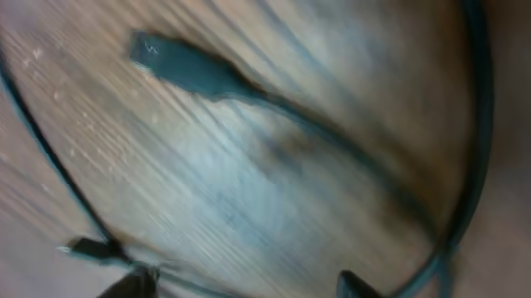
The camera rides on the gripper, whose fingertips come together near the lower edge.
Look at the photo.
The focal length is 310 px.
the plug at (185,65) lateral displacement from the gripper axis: 2.3 centimeters left.
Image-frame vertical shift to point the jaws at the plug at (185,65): Up.
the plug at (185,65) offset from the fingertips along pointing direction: 4.6 centimeters.
